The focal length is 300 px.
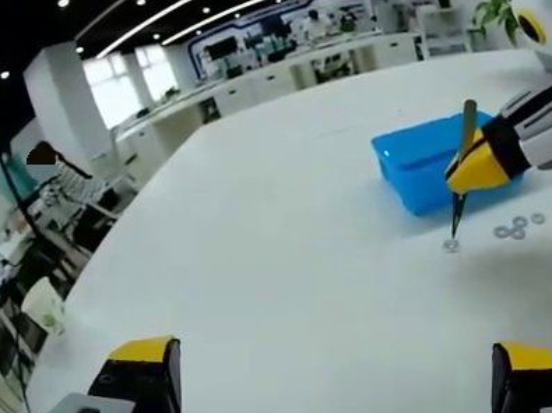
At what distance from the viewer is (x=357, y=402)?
160mm

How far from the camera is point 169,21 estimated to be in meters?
5.099

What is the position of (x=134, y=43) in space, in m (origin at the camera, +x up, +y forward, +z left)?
(3.427, 5.246, 3.298)

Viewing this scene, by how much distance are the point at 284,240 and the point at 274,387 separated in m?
0.176

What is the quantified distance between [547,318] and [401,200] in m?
0.209

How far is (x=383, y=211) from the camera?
0.314 metres

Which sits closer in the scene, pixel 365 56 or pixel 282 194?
pixel 282 194

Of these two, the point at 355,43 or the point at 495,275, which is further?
the point at 355,43

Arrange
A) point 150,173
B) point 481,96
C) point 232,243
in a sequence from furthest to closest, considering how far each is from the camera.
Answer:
point 150,173, point 481,96, point 232,243

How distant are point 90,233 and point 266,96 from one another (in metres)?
1.910

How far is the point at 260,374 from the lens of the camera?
20.9 centimetres

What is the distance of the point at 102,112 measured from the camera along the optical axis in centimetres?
448.8

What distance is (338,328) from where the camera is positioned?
0.216 meters

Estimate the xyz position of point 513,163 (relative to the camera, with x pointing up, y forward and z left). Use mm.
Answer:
(28, 146, -153)

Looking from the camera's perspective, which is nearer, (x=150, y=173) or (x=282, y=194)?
(x=282, y=194)

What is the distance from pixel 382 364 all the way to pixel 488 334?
80 millimetres

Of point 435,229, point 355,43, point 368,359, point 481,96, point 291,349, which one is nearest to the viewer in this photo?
point 368,359

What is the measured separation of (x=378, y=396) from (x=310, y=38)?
565.4 centimetres

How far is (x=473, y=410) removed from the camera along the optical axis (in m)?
0.118

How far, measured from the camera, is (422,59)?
2284 mm

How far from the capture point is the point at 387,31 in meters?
2.729

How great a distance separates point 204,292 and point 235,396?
13.8cm

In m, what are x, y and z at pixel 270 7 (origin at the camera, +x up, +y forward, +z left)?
(3.895, 4.900, 0.320)
